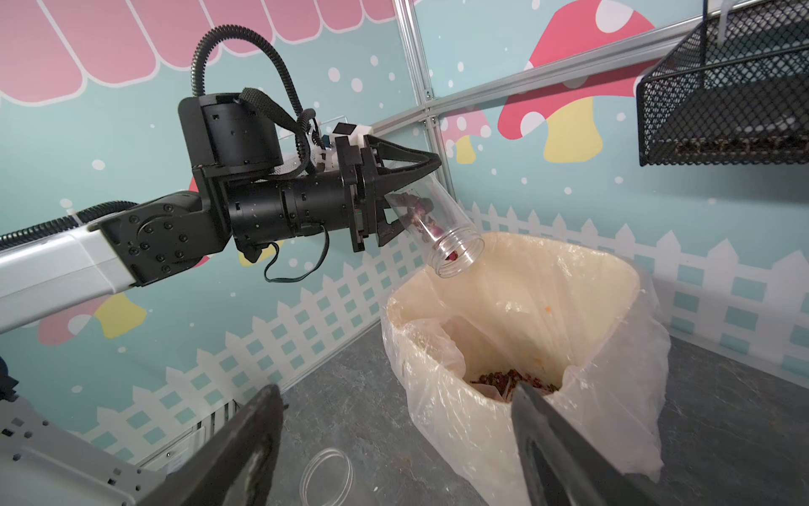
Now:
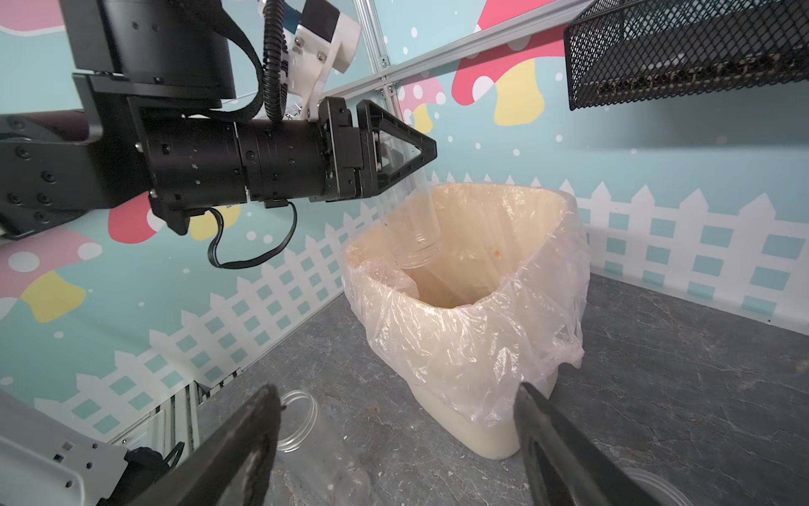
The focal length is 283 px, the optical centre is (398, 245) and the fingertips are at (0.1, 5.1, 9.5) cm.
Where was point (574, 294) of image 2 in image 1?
[651, 391]
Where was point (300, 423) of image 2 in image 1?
[335, 490]
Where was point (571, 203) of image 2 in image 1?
[644, 278]
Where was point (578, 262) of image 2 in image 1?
[655, 352]
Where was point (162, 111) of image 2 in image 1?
[238, 182]
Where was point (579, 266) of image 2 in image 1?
[657, 358]
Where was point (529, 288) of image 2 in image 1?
[598, 388]
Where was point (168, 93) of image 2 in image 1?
[247, 169]
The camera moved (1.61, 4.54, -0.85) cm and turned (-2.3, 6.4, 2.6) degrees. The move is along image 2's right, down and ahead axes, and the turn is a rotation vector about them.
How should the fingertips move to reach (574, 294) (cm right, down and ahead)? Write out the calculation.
Match in image 1: (651, 391)
Lens distortion: small, but non-square pixels can throw off triangulation
Estimated depth: about 24.1 cm
Right of the camera: about 15.0 cm
Down from the camera: about 3.9 cm
From the fingertips = (right, down, depth) - fingertips = (15.0, 3.9, 24.1) - (0.1, 5.1, 9.5) = (14.9, -1.2, 14.6) cm
Would closing now pinch that exact spot? no
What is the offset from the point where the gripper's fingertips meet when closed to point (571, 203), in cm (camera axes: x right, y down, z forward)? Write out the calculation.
Match in image 1: (644, 278)
Lens distortion: small, but non-square pixels can throw off triangulation
Estimated depth: about 27.9 cm
Right of the camera: about 17.1 cm
Down from the camera: about -3.9 cm
From the fingertips = (right, down, depth) - fingertips = (17.1, -3.9, 27.9) - (0.1, 5.1, 9.5) = (17.0, -9.0, 18.4) cm
Would closing now pinch that exact spot? no
